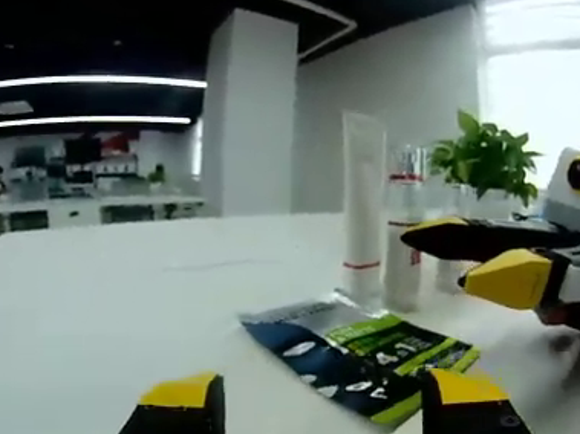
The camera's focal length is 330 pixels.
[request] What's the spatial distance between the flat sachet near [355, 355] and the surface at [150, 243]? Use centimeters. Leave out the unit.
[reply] 51.3
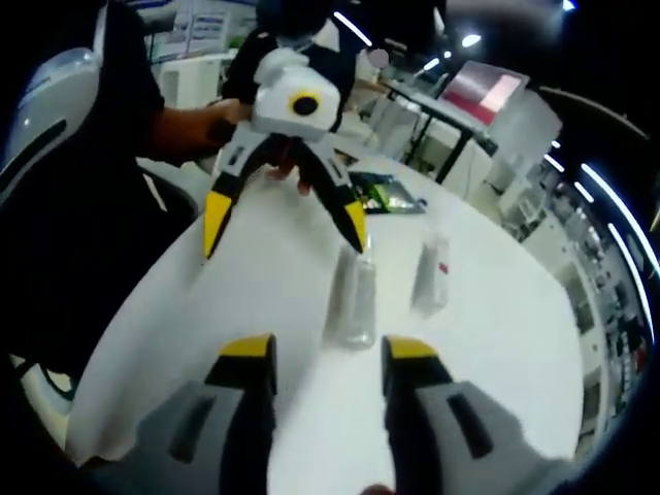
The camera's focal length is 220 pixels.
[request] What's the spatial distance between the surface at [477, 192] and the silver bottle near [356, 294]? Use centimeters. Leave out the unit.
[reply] 374.5
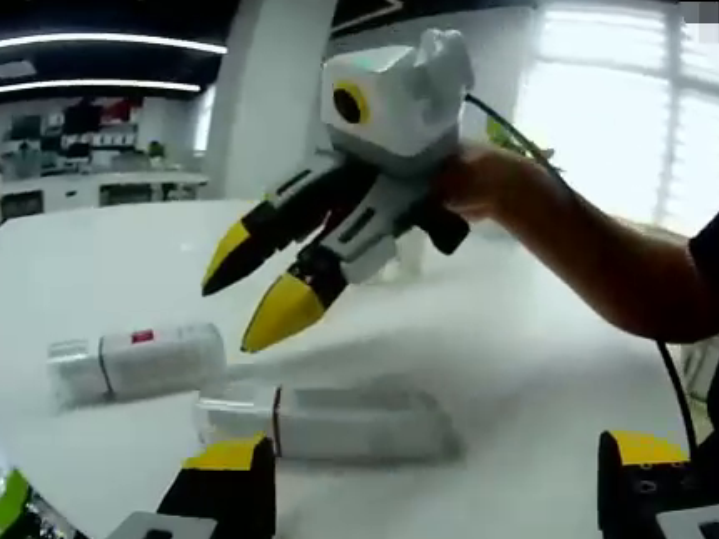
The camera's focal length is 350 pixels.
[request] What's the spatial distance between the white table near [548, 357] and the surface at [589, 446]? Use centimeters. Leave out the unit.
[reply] 12.3
